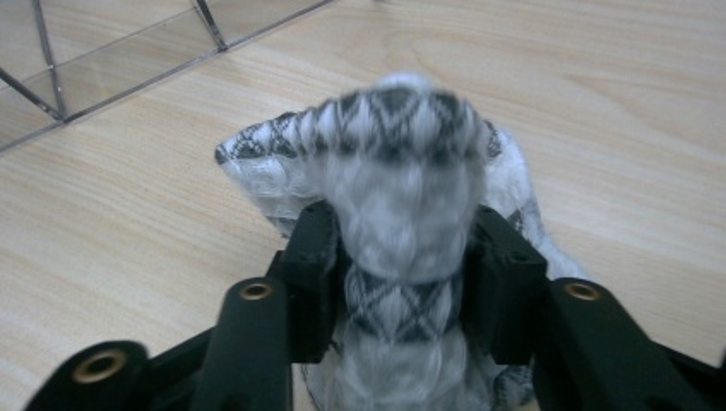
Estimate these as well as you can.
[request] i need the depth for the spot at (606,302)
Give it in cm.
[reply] 6.3 cm
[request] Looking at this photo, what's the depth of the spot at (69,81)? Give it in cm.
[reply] 17.9 cm
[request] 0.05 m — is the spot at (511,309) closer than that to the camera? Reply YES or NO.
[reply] NO
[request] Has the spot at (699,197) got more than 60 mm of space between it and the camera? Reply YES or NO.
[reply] YES
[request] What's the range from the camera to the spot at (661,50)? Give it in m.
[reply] 0.158 m
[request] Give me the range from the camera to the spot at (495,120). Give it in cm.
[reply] 14.8 cm
